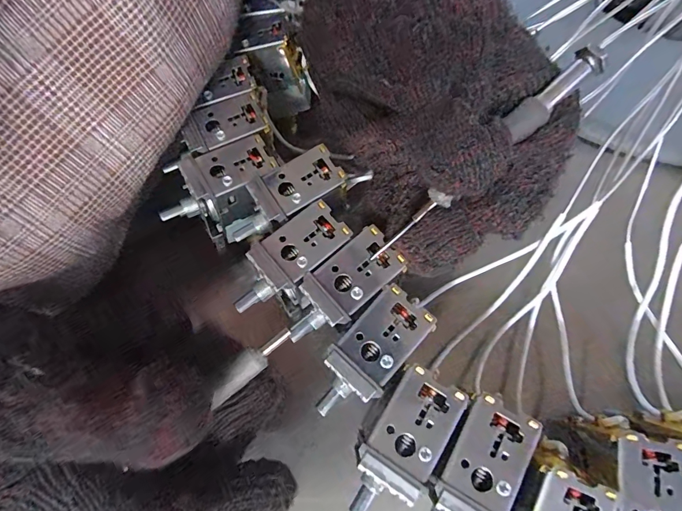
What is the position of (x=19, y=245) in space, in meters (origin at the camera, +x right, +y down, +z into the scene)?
(-0.112, -0.004, 0.134)

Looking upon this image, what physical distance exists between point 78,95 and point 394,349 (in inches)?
5.68

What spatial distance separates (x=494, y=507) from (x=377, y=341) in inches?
2.36

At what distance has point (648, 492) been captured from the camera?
0.124 meters

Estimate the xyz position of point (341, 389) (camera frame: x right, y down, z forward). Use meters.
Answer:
(0.000, 0.051, 0.151)

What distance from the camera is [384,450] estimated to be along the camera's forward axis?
0.128 meters

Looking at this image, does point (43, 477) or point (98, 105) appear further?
point (98, 105)

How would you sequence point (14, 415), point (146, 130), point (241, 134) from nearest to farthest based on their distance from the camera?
point (14, 415) < point (146, 130) < point (241, 134)

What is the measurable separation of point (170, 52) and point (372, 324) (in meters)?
0.128

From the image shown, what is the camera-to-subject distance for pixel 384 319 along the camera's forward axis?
0.473 feet

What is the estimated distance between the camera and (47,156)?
0.447ft

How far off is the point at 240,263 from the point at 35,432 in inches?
5.19

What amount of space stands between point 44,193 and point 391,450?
148 mm

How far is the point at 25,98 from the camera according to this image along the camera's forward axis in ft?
0.420

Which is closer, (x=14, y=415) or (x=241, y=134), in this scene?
(x=14, y=415)

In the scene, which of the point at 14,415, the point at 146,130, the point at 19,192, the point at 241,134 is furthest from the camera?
the point at 241,134

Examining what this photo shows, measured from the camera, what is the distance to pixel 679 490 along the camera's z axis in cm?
12.4

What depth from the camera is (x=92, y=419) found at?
11.1cm

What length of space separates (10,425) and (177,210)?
96 millimetres

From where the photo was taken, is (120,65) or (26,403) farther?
(120,65)

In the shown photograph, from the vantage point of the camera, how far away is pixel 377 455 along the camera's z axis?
0.126 meters

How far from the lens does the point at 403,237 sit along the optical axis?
14.8cm

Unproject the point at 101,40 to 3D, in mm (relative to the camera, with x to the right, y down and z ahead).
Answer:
(-83, -75, 135)
